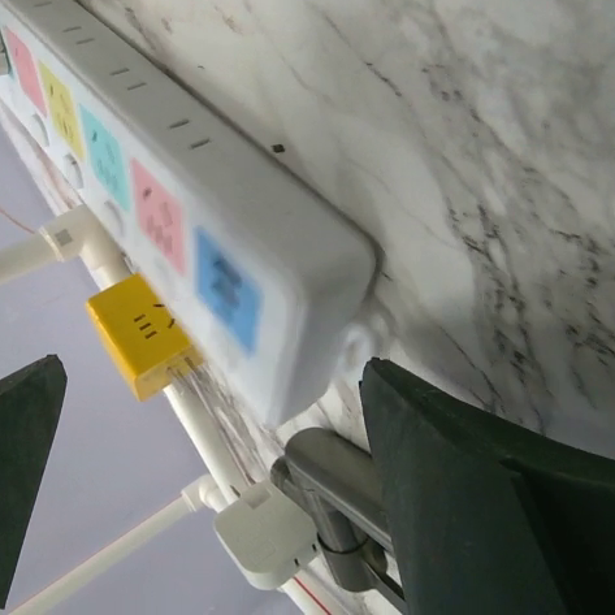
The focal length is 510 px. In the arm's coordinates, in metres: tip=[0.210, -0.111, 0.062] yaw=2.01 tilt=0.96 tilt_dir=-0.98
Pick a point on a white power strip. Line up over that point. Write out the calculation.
White power strip: pixel (261, 271)
Going straight down, the gripper lands at: (262, 343)
Offset right in the image ≈ -0.007 m
Offset up in the image ≈ 0.025 m
Image right, in the arm's axes = (cos(yaw), sin(yaw)) = (cos(2.01), sin(2.01)) = (-0.425, 0.905)
Image up, in the arm's axes = (-sin(yaw), cos(yaw)) = (-0.905, -0.425)
Move = offset right · image right + offset up · image up = -0.007 · (-0.425, 0.905) + 0.025 · (-0.905, -0.425) = (-0.020, -0.017) m
New position = tip + move = (0.210, -0.111) + (-0.020, -0.017) = (0.190, -0.128) m
Length of the move = √((-0.020)² + (-0.017)²) = 0.026 m
Lined up before the move (within 0.02 m)? 0.026 ≥ 0.02, so no
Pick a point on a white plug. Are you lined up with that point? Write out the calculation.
White plug: pixel (267, 533)
Going straight down, the gripper lands at: (262, 343)
Offset right in the image ≈ 0.026 m
Offset up in the image ≈ -0.175 m
Image right, in the arm's axes = (cos(yaw), sin(yaw)) = (cos(2.01), sin(2.01)) = (-0.425, 0.905)
Image up, in the arm's axes = (-sin(yaw), cos(yaw)) = (-0.905, -0.425)
Move = offset right · image right + offset up · image up = 0.026 · (-0.425, 0.905) + (-0.175) · (-0.905, -0.425) = (0.147, 0.098) m
New position = tip + move = (0.210, -0.111) + (0.147, 0.098) = (0.357, -0.013) m
Length of the move = √(0.147² + 0.098²) = 0.177 m
Lined up (within 0.02 m)? 0.177 ≥ 0.02, so no
